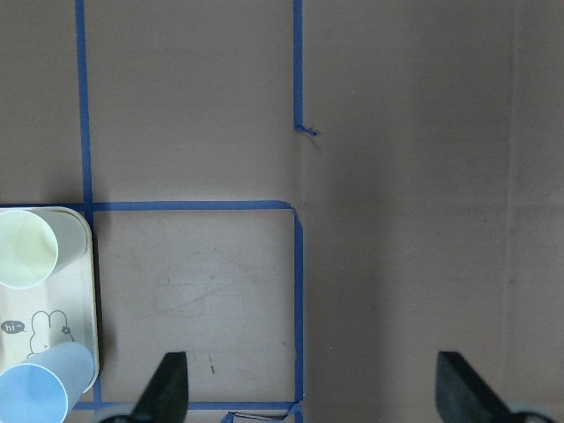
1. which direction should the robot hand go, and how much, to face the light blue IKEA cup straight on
28.2 centimetres left; 16.7 centimetres down.
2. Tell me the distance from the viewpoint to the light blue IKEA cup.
About 45.0 centimetres.
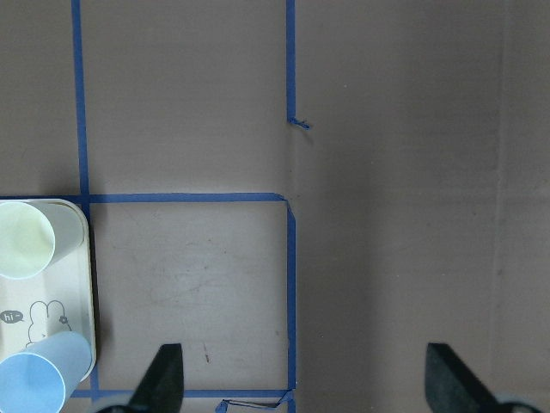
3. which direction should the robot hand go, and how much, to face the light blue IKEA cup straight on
25.7 centimetres left; 14.2 centimetres down.
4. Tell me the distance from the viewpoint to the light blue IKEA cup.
About 40.8 centimetres.
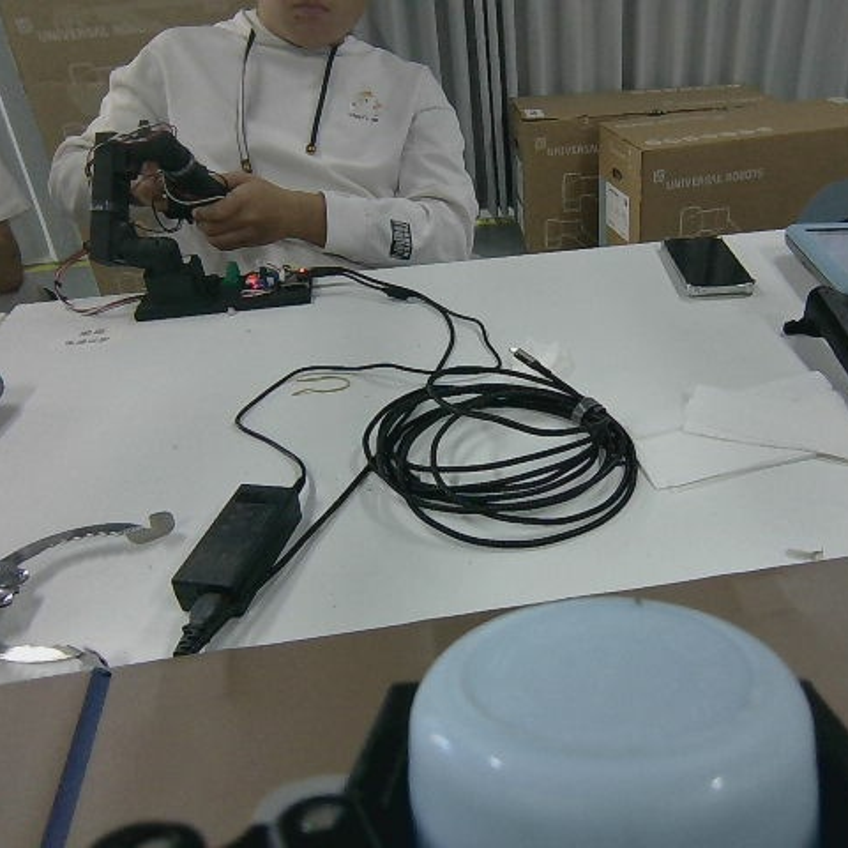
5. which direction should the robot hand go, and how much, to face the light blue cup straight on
0.4 centimetres left; 2.2 centimetres up.
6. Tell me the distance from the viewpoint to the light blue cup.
About 11.3 centimetres.
